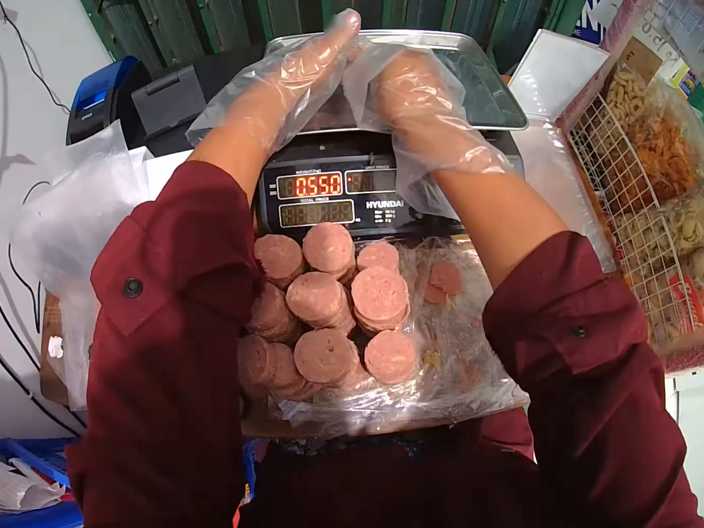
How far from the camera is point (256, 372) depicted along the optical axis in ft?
0.763

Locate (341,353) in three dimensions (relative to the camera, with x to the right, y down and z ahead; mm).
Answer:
(-8, 68, 235)

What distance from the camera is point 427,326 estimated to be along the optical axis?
0.348m

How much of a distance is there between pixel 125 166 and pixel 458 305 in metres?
0.368

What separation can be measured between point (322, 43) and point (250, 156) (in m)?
0.130

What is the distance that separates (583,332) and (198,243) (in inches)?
8.76

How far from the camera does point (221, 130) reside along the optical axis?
0.683ft

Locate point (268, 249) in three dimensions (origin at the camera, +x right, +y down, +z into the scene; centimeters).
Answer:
(-7.2, -1.2, 26.5)

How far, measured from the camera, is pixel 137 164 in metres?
0.260

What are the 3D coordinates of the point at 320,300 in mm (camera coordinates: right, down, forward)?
(-25, 29, 248)

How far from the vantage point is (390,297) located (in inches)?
9.78

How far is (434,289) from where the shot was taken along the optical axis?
35.8cm

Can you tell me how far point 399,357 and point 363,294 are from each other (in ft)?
0.207

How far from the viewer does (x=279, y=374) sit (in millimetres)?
243

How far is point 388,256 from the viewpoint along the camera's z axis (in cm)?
31.7

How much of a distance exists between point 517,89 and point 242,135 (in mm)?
545

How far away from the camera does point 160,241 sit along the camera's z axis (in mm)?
155

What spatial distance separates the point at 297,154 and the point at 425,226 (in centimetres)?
17.2
